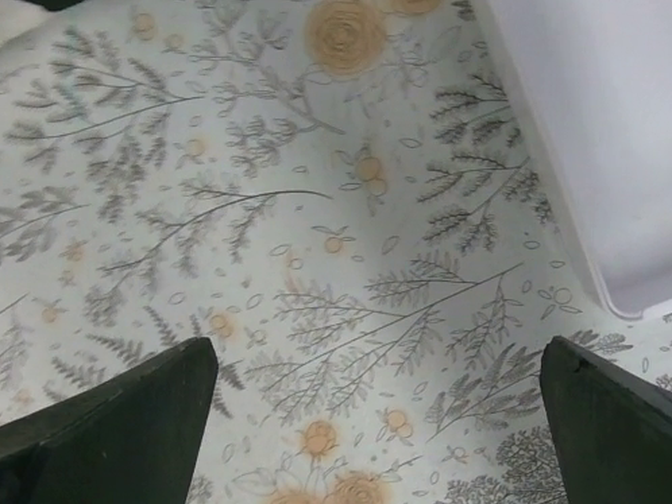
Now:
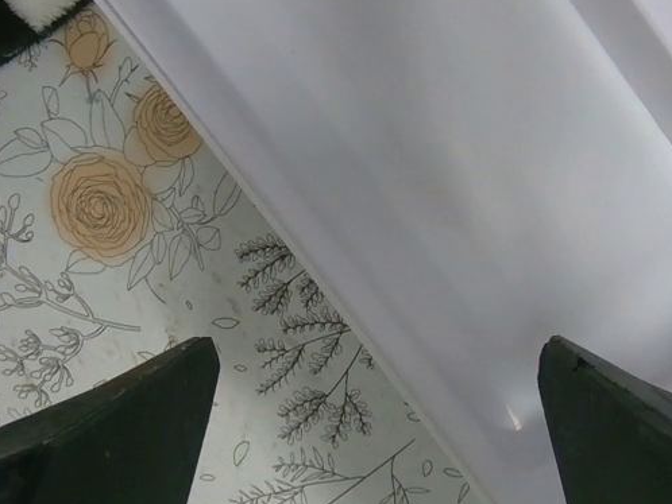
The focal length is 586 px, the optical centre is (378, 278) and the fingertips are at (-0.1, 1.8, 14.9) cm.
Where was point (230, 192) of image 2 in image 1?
[444, 46]
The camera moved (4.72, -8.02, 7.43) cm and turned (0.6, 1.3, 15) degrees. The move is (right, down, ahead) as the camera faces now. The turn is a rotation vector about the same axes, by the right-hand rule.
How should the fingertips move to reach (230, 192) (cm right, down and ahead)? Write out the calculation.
Match in image 1: (444, 46)
Lens distortion: small
Corrected for the turn = (444, 46) rotated by (-0.6, -1.3, -15) degrees = (369, 46)
Parallax in y = 46 − 192 = -146 px
Pixels from centre = 46 − 278 = -232 px
Depth = (focal length × move down − pixels from centre × move ahead) / parallax = (586 × (-8.02) − (-232) × 7.43) / (-146) = (-4699.72 − (-1723.76)) / (-146) = -2975.96 / (-146) = 20.4 cm
Right of the camera = (x − centre x) × depth / focal length = (230 − 378) × 20.4 / 586 = -5.2 cm
Down from the camera = (y − centre y) × depth / focal length = (192 − 278) × 20.4 / 586 = -3.0 cm
From the fingertips = (right, down, depth) − fingertips = (-5.2, -3.0, 20.4) − (-0.1, 1.8, 14.9) = (-5.1, -4.8, 5.5) cm
Is that point where the fingertips would close? no
